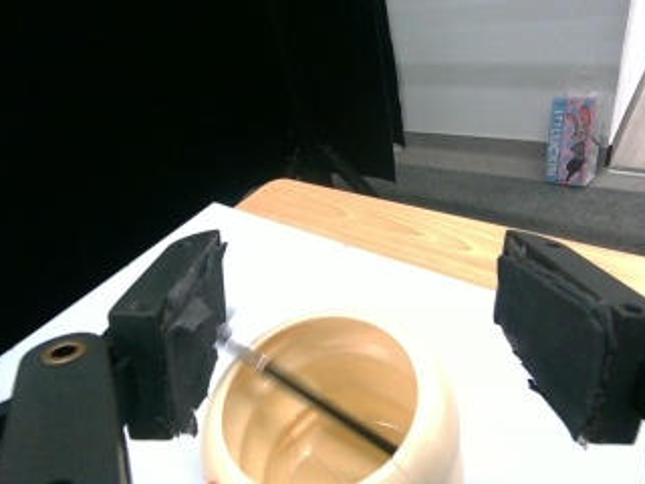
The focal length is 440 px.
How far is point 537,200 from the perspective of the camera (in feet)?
4.783

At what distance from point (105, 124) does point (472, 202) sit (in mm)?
1164

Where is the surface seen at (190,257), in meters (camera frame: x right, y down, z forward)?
(-0.027, 0.003, 0.089)

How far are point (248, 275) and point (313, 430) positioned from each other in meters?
0.197

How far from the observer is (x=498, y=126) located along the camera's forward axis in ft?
5.339

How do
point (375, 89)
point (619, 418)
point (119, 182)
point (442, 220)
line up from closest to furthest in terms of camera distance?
1. point (619, 418)
2. point (442, 220)
3. point (119, 182)
4. point (375, 89)

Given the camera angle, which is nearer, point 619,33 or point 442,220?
point 442,220

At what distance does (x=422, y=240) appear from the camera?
412 millimetres

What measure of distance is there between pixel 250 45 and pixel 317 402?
47.94 inches

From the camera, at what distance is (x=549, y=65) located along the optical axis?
1399 millimetres

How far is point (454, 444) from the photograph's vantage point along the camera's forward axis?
0.508 ft

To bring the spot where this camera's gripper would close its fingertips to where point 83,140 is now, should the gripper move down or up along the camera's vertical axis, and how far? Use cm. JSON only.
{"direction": "up", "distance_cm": 25.1}

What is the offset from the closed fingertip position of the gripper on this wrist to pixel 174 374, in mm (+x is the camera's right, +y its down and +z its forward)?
(-33, 16, -38)

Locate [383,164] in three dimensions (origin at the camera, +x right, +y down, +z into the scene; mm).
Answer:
(211, -267, 1509)

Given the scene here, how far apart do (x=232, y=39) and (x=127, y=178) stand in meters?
0.485

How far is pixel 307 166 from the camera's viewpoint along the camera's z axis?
1473 mm

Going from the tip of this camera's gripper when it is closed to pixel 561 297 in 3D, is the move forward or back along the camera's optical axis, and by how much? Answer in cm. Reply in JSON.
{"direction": "back", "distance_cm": 3.4}

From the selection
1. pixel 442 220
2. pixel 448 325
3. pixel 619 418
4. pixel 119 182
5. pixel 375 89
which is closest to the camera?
pixel 619 418

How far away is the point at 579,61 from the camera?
1343mm

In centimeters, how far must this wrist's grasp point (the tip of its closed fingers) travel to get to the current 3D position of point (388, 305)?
22.8

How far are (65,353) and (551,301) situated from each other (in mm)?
84

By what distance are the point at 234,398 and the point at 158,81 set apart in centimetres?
114.6

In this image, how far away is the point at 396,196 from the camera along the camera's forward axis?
5.469ft

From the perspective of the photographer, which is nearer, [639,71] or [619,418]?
[619,418]

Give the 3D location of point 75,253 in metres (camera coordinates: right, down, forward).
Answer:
(-0.626, 0.028, 1.101)

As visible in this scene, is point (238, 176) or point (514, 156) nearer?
point (238, 176)

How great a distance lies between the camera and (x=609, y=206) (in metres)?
1.355
